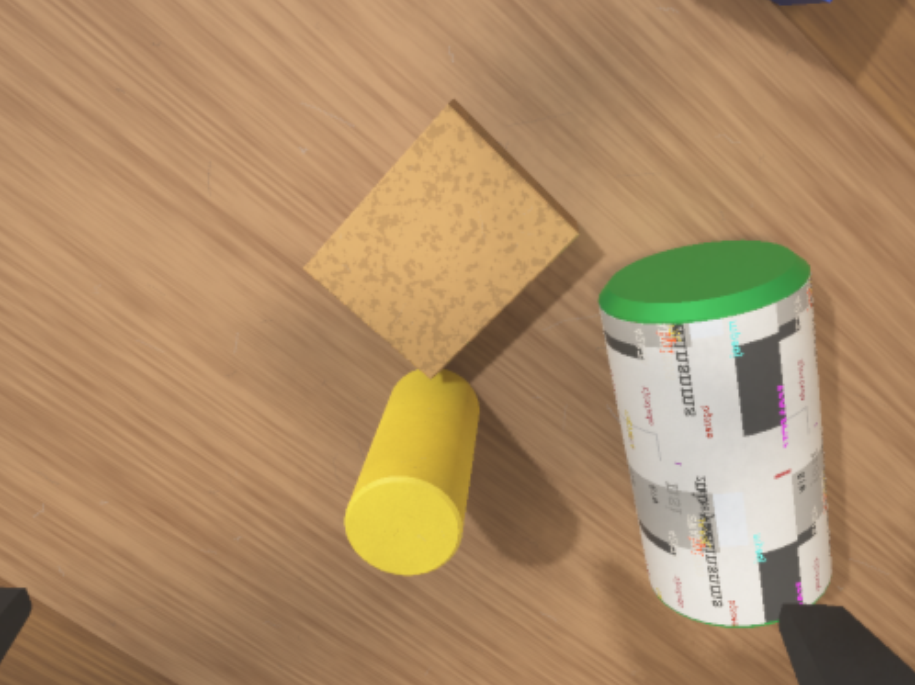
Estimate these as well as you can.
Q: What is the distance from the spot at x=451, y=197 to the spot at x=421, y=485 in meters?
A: 0.095
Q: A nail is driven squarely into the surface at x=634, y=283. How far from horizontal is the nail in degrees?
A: 0
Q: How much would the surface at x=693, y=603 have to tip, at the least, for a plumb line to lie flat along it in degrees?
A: 52
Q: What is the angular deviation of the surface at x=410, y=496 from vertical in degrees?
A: 90
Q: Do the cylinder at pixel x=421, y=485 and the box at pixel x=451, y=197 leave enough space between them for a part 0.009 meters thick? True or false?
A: False.
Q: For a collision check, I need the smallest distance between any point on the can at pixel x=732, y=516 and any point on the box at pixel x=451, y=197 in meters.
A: 0.018
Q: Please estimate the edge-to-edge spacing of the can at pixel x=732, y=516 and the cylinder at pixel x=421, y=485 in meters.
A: 0.052
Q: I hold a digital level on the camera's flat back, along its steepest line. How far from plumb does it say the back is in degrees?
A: 68
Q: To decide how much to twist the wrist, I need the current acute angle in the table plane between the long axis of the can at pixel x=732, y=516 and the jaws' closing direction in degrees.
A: 76
